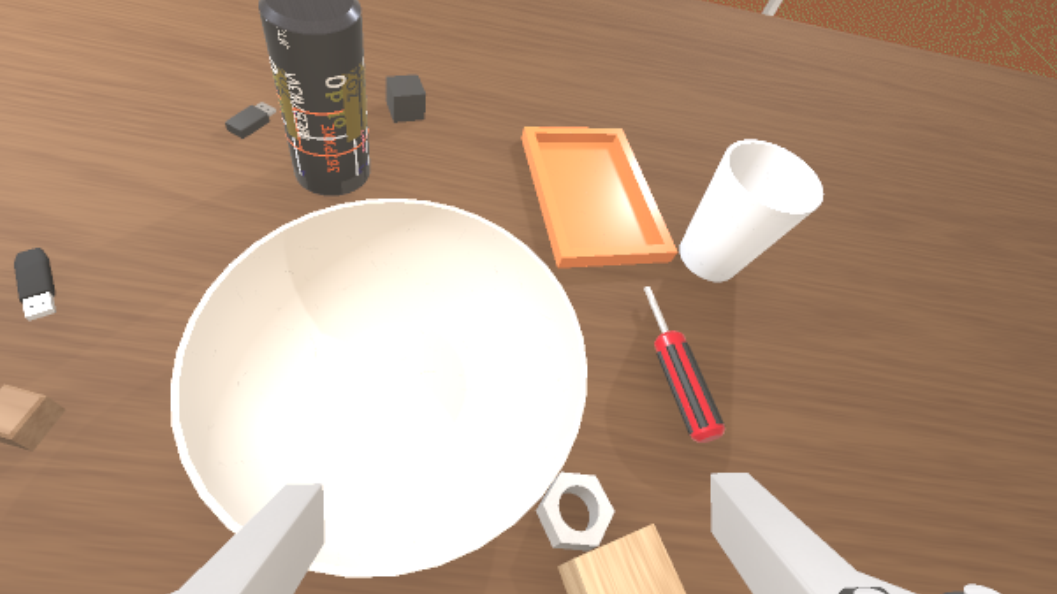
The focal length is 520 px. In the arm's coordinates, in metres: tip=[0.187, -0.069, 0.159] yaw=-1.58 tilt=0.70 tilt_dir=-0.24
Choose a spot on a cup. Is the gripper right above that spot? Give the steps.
Cup: pixel (744, 218)
Spot straight below the gripper: (452, 583)
Offset right in the image ~ 0.168 m
Offset up in the image ~ 0.186 m
Image right, in the arm's axes = (cos(yaw), sin(yaw)) = (cos(-1.58), sin(-1.58)) = (-0.009, -1.000)
Image up, in the arm's axes = (-sin(yaw), cos(yaw)) = (1.000, -0.009)
Move = offset right * image right + offset up * image up = 0.168 * (-0.009, -1.000) + 0.186 * (1.000, -0.009) = (0.184, -0.170) m
Target = tip + move = (0.187, -0.069) + (0.184, -0.170) = (0.371, -0.239) m
Distance to move = sqrt(0.184**2 + (-0.170)**2) = 0.251 m
Lined up (within 0.02 m)? 0.251 >= 0.02, so no
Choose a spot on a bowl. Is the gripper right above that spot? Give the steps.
Bowl: pixel (382, 382)
Spot straight below the gripper: (452, 583)
Offset right in the image ~ -0.045 m
Offset up in the image ~ 0.096 m
Image right, in the arm's axes = (cos(yaw), sin(yaw)) = (cos(-1.58), sin(-1.58)) = (-0.009, -1.000)
Image up, in the arm's axes = (-sin(yaw), cos(yaw)) = (1.000, -0.009)
Move = offset right * image right + offset up * image up = -0.045 * (-0.009, -1.000) + 0.096 * (1.000, -0.009) = (0.096, 0.044) m
Target = tip + move = (0.187, -0.069) + (0.096, 0.044) = (0.283, -0.025) m
Distance to move = sqrt(0.096**2 + 0.044**2) = 0.106 m
Lined up (within 0.02 m)? 0.106 >= 0.02, so no
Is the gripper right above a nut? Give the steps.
Nut: pixel (593, 505)
Spot straight below the gripper: (452, 583)
Offset right in the image ~ 0.070 m
Offset up in the image ~ 0.033 m
Image right, in the arm's axes = (cos(yaw), sin(yaw)) = (cos(-1.58), sin(-1.58)) = (-0.009, -1.000)
Image up, in the arm's axes = (-sin(yaw), cos(yaw)) = (1.000, -0.009)
Move = offset right * image right + offset up * image up = 0.070 * (-0.009, -1.000) + 0.033 * (1.000, -0.009) = (0.032, -0.070) m
Target = tip + move = (0.187, -0.069) + (0.032, -0.070) = (0.219, -0.139) m
Distance to move = sqrt(0.032**2 + (-0.070)**2) = 0.077 m
Lined up (within 0.02 m)? 0.077 >= 0.02, so no
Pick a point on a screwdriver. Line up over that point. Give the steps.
Screwdriver: pixel (686, 382)
Spot straight below the gripper: (452, 583)
Offset right in the image ~ 0.132 m
Offset up in the image ~ 0.098 m
Image right, in the arm's axes = (cos(yaw), sin(yaw)) = (cos(-1.58), sin(-1.58)) = (-0.009, -1.000)
Image up, in the arm's axes = (-sin(yaw), cos(yaw)) = (1.000, -0.009)
Move = offset right * image right + offset up * image up = 0.132 * (-0.009, -1.000) + 0.098 * (1.000, -0.009) = (0.097, -0.133) m
Target = tip + move = (0.187, -0.069) + (0.097, -0.133) = (0.284, -0.202) m
Distance to move = sqrt(0.097**2 + (-0.133)**2) = 0.165 m
Lined up already (within 0.02 m)? 0.165 >= 0.02, so no
